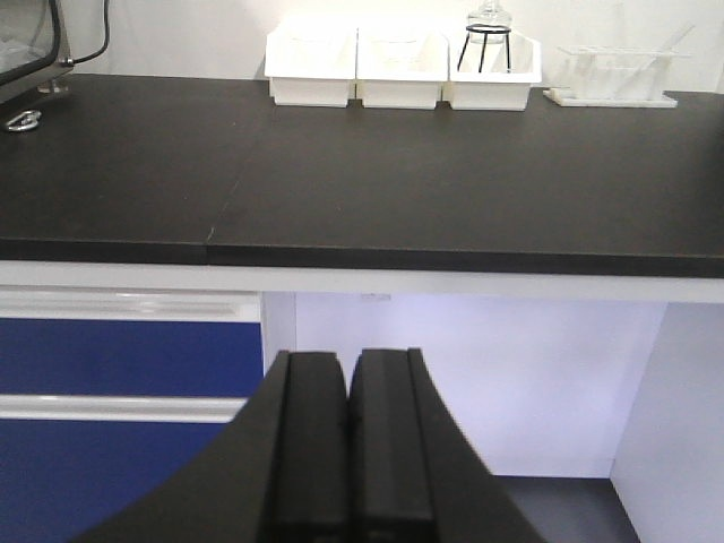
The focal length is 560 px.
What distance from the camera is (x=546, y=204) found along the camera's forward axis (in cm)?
61.6

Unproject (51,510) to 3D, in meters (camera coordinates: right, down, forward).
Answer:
(-0.374, 0.336, 0.715)

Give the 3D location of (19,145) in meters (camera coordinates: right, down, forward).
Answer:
(-0.431, -0.134, 0.746)

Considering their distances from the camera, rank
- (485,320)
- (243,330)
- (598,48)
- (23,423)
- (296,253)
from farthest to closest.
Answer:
(598,48) → (485,320) → (23,423) → (243,330) → (296,253)

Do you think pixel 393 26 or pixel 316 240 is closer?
pixel 316 240

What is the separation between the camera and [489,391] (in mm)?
1091

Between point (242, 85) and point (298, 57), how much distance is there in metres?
0.201

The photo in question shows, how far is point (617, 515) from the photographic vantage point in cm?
114.5

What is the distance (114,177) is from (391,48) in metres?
0.523

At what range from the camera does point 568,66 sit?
106.4 cm

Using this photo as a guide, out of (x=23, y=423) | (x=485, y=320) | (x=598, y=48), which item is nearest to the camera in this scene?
(x=23, y=423)

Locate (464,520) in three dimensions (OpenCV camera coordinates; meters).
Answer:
(0.015, 0.035, 0.071)

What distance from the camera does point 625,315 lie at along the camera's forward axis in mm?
996

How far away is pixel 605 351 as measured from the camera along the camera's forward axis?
3.401ft

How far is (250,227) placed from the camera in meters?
0.546

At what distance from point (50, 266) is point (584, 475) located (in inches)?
44.70

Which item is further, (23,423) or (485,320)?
(485,320)

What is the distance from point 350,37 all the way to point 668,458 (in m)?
0.910

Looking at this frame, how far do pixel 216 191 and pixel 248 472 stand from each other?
566 millimetres

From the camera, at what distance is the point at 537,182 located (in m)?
0.673

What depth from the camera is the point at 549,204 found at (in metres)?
0.616

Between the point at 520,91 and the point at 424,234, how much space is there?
1.748 feet

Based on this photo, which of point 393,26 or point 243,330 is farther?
point 393,26
